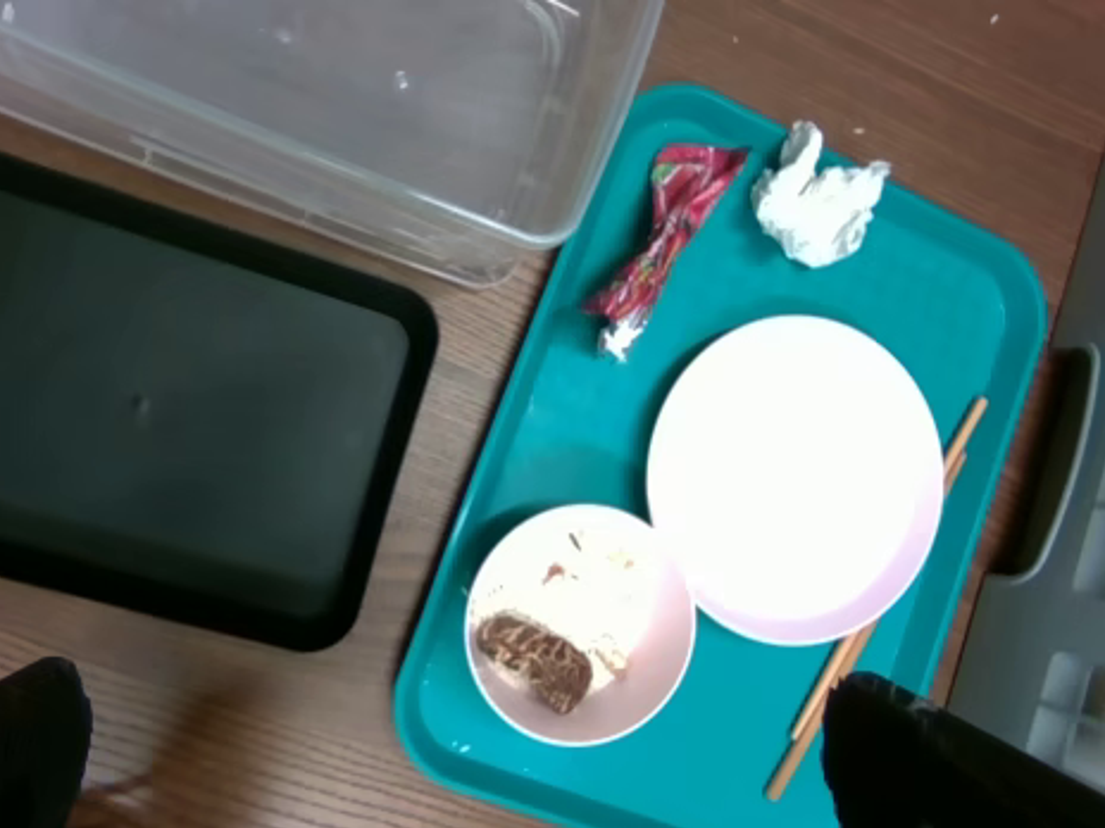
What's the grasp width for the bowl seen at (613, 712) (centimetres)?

11.8 centimetres

